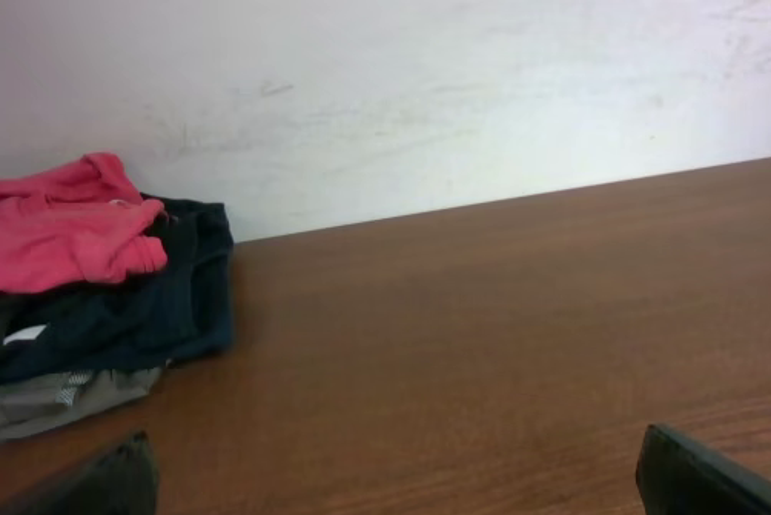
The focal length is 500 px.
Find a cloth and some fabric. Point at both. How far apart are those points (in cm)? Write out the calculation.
Cloth: pixel (33, 406), depth ≈ 34.7 cm
Fabric: pixel (155, 320), depth ≈ 37.6 cm
Offset in the image plane ≈ 9.4 cm
Depth offset = 37.6 − 34.7 = 2.9 cm
Total distance = √(offset in the image plane² + depth offset²) = √(9.4² + 2.9²) = 9.8 cm
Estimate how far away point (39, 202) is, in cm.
46.4
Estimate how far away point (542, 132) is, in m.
0.61
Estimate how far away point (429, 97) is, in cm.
56.9
